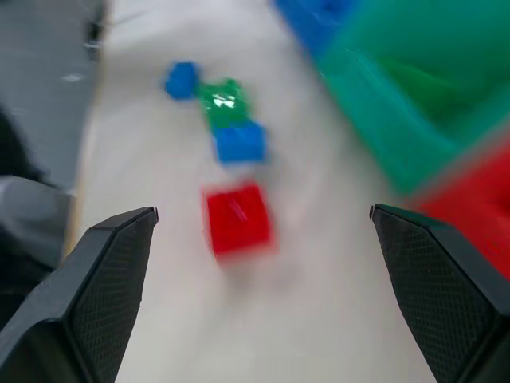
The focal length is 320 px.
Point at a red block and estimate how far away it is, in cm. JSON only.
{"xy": [237, 219], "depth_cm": 15.7}
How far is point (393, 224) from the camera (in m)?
0.090
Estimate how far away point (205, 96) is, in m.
0.216
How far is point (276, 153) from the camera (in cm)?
21.2
